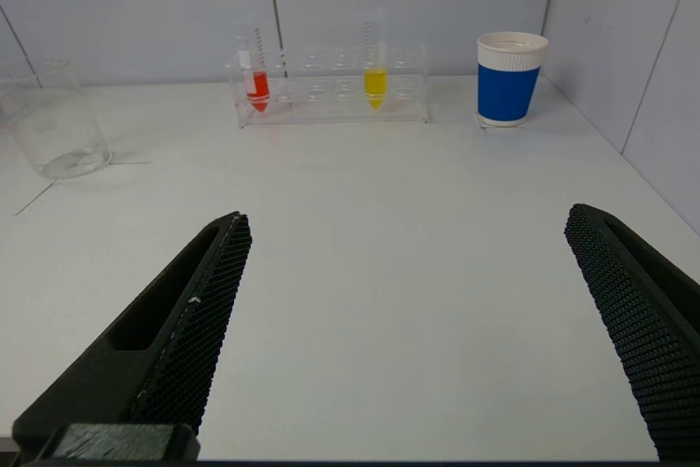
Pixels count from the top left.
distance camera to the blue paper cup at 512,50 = 43.9 cm.
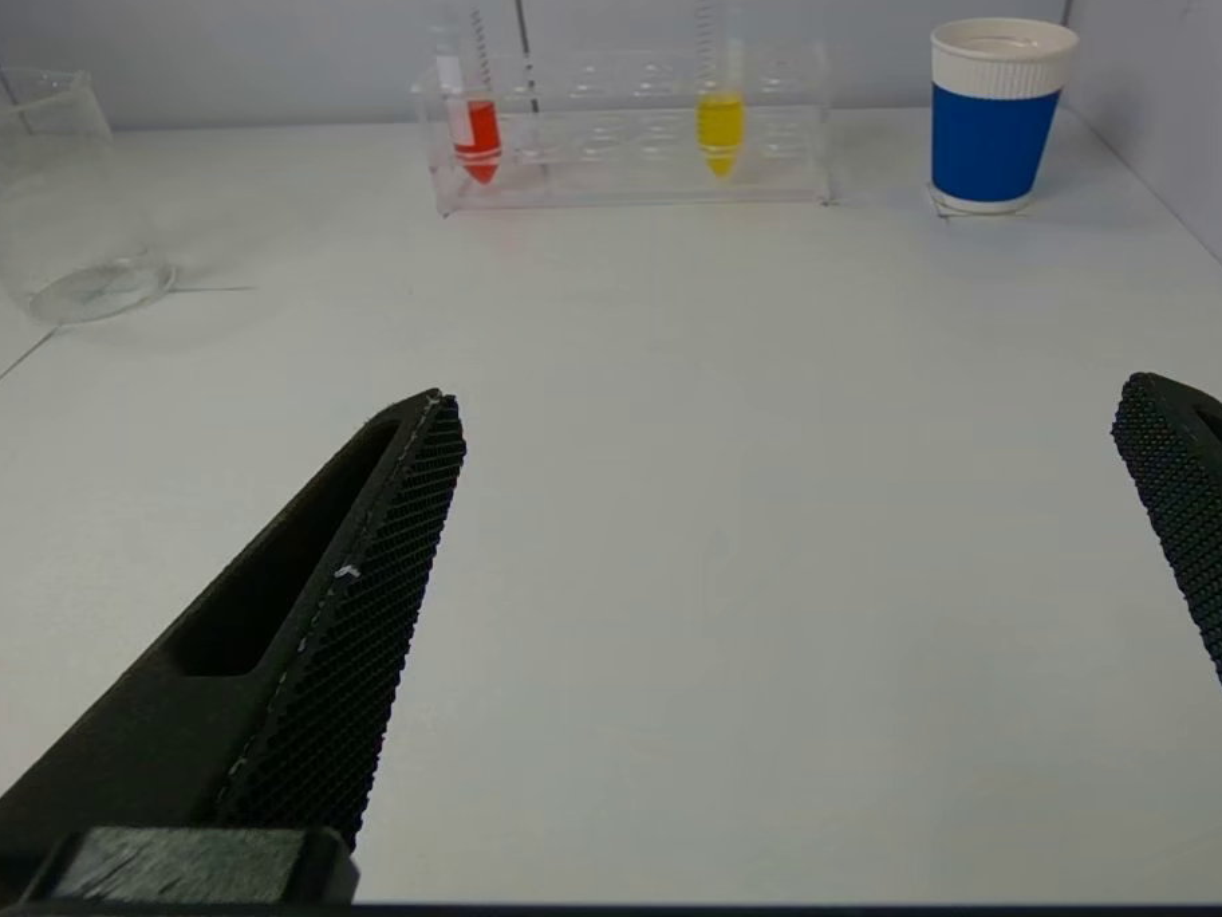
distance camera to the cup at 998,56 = 44.0 cm.
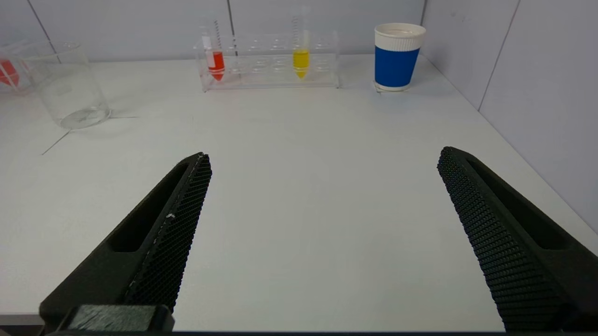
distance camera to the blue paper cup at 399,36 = 43.9 cm.
